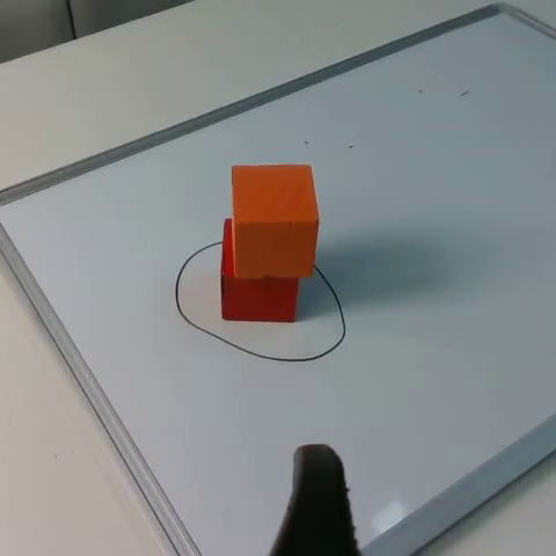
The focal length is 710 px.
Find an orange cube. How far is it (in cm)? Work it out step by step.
Location: (276, 209)
Edge pixels: (274, 166), (276, 276)
Apparent size = √((276 - 274)² + (276 - 166)²) = 110 px
Real size ≈ 6.7 cm
Distance from the camera = focal length · real size / apparent size = 710 · 6.7 / 110 = 43.2 cm
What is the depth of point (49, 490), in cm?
40.9
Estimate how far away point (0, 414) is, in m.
0.443
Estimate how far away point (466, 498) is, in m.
0.401
